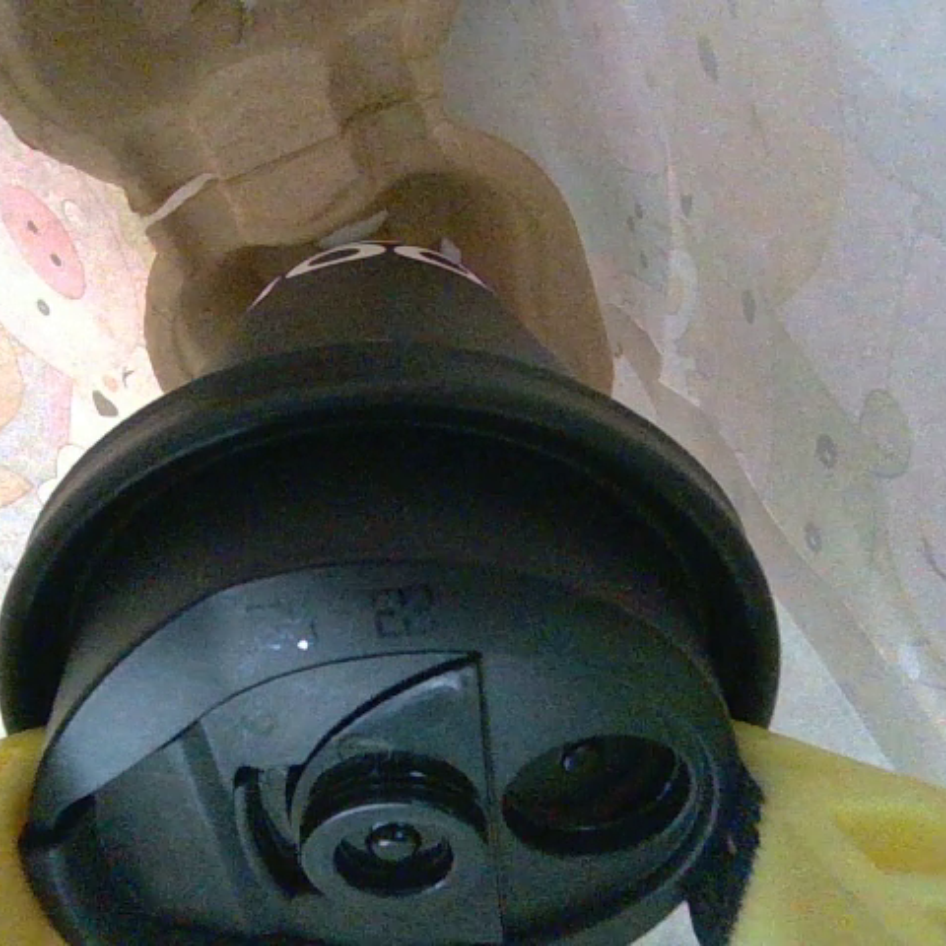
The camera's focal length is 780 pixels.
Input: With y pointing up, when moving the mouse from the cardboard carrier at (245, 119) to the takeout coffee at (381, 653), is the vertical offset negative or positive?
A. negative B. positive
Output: A
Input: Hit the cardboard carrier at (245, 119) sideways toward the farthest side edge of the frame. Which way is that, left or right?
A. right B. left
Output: A
